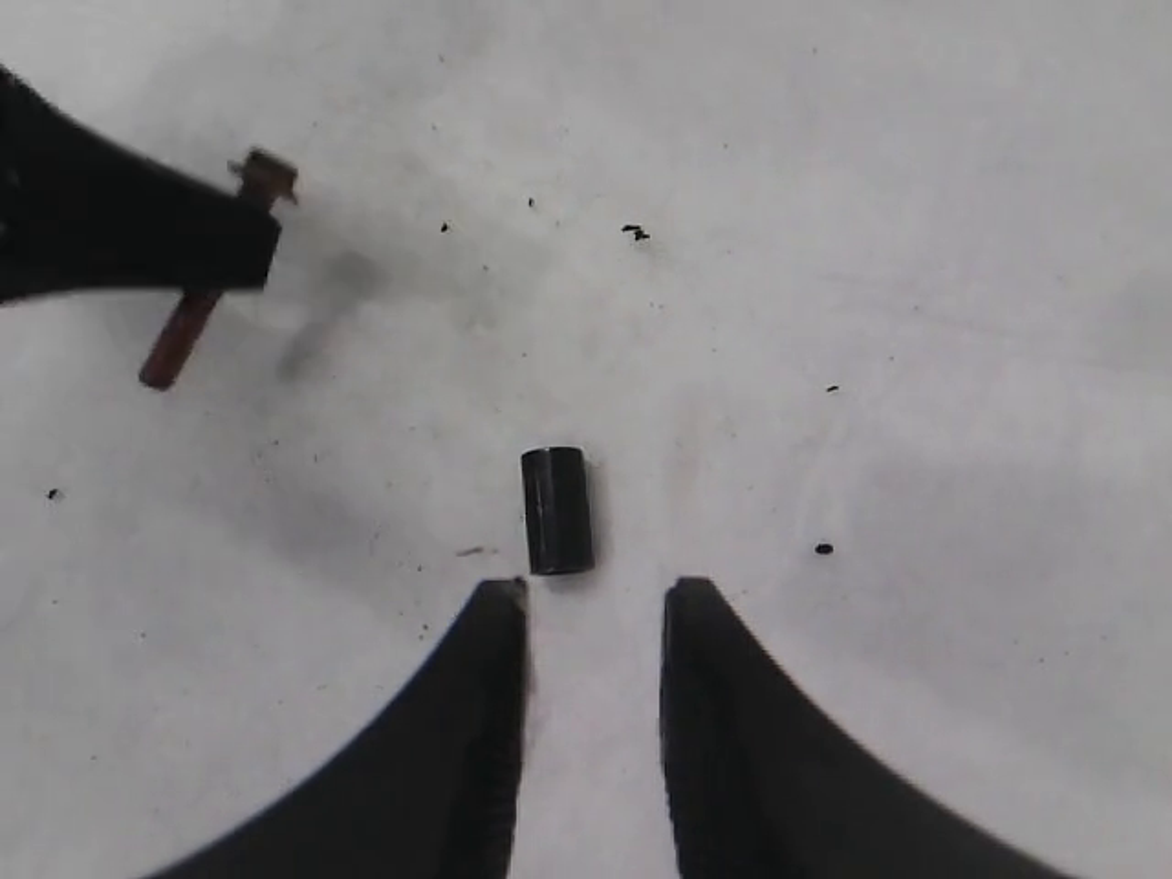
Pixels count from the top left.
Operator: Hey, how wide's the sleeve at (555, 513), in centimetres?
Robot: 1.8 centimetres or so.
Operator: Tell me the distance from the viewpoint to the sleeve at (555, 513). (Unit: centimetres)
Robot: Roughly 24.7 centimetres from the viewpoint.
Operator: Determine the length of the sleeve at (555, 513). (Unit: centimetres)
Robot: Roughly 3.5 centimetres.
